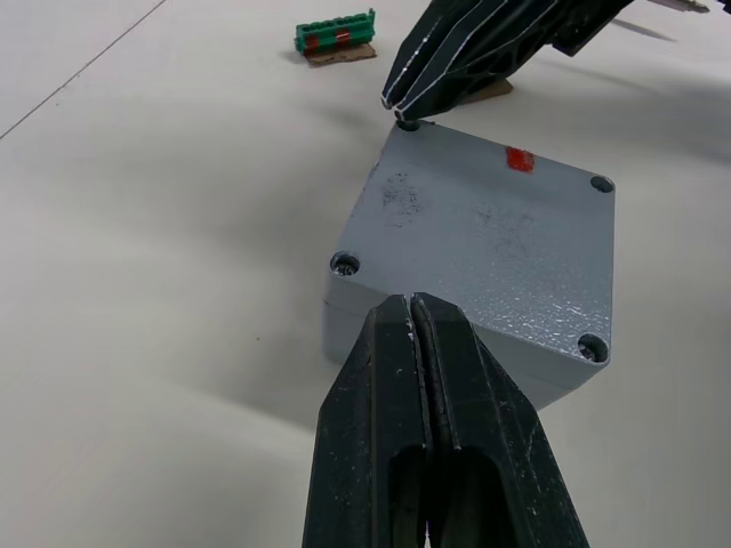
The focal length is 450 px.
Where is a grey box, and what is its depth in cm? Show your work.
Location: (506, 239)
Opposite edges: (343, 233), (612, 295)
Size in pixels = sqrt((612 - 343)^2 + (295 - 233)^2) = 276 px
Physical size ≈ 7.0 cm
Depth = focal length * physical size / size in pixels = 450 * 7.0 / 276 = 11.4 cm
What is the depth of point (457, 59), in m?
0.13
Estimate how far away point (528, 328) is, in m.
0.10
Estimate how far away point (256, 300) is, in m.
0.15
